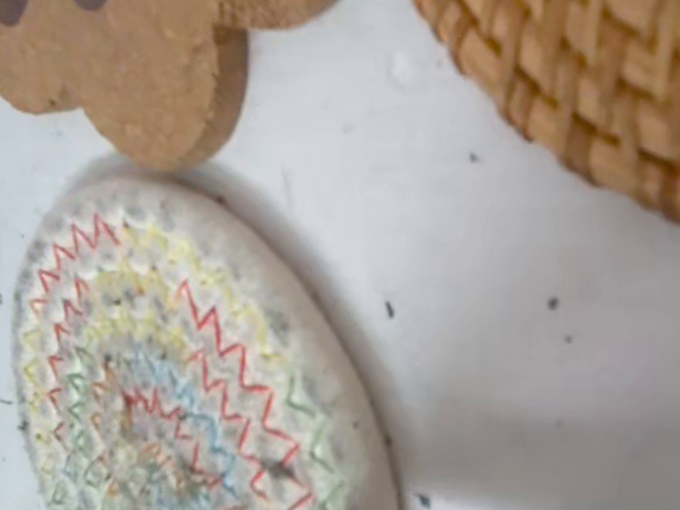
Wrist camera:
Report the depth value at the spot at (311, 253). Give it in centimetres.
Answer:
10.8 cm
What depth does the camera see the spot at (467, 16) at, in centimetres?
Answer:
7.7 cm
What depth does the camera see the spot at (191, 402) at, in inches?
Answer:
5.0 in
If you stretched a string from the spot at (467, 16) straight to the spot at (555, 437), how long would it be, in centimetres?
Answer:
5.2 cm
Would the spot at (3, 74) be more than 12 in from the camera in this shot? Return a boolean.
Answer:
false
